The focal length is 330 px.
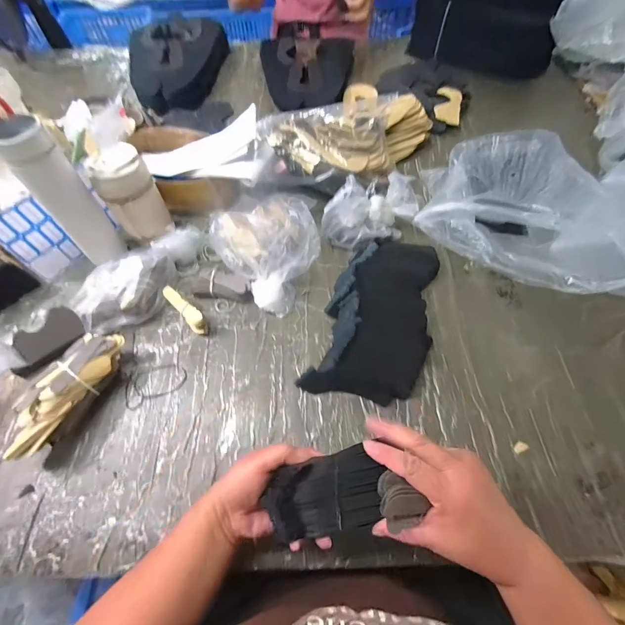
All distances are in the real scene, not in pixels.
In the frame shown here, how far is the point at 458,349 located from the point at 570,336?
0.546 feet

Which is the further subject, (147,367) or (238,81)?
(238,81)

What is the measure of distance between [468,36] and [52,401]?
1295 mm

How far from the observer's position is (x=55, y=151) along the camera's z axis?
427 millimetres

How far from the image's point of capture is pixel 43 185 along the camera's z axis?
0.435 metres

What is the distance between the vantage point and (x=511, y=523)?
27.2cm

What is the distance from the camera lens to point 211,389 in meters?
0.461

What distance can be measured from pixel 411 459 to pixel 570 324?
38.6cm

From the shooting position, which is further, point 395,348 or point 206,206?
point 206,206

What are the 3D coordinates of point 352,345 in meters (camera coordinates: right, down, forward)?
(0.056, 0.047, 0.457)

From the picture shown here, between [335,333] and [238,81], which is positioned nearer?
[335,333]

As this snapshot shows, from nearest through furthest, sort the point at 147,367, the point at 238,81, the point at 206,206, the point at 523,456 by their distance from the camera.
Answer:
the point at 523,456 < the point at 147,367 < the point at 206,206 < the point at 238,81

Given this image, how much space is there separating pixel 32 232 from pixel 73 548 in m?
0.451

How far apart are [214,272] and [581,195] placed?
0.526 m

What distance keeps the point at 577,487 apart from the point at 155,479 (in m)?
0.506

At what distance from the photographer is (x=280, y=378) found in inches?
18.38

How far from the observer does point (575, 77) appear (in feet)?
2.510

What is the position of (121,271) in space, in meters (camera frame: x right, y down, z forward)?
(-0.292, -0.063, 0.500)

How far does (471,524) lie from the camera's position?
0.257 m

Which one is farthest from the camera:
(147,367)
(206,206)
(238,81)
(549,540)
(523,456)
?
(238,81)

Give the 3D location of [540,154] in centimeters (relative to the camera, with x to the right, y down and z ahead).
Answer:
(33.3, -23.0, 47.6)

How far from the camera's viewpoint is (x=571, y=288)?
0.385 metres

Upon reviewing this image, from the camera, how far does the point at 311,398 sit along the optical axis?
1.477ft
